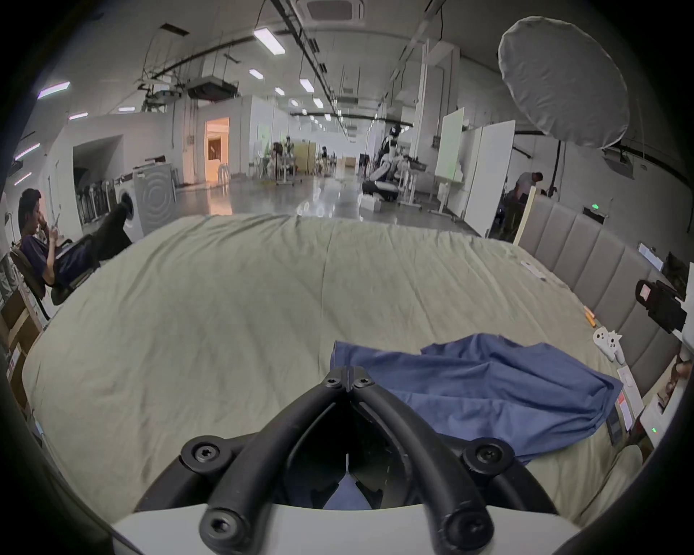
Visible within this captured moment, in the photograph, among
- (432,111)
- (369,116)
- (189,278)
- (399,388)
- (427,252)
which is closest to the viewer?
(399,388)

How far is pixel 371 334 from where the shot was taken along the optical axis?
0.35 m

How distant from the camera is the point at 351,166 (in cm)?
617.8

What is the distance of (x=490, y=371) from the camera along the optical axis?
27.8 cm

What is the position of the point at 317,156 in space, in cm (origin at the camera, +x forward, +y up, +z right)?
(606.0, 407.5, -98.9)

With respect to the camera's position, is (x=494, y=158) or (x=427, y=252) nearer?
(x=427, y=252)

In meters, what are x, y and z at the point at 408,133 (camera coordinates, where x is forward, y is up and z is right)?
(5.596, 4.838, 2.067)

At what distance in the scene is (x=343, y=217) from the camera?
8.958 ft

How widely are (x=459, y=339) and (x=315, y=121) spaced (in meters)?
7.89

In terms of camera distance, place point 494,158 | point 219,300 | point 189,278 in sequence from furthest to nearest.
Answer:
point 494,158, point 189,278, point 219,300

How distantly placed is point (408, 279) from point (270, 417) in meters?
0.44

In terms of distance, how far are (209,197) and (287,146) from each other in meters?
3.36

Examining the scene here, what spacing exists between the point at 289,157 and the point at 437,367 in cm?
686.2

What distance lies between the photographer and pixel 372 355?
0.30 m

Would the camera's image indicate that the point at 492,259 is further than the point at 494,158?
No

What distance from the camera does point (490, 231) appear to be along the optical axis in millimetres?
2302

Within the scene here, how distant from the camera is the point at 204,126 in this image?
445.4 cm

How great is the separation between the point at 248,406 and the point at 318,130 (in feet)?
25.88

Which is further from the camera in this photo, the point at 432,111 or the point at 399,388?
the point at 432,111

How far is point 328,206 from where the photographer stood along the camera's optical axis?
3.23m

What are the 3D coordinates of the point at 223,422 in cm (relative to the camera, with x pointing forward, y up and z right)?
(18.6, -18.2, -15.5)

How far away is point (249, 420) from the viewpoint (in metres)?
0.20

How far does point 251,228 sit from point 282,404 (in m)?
0.68
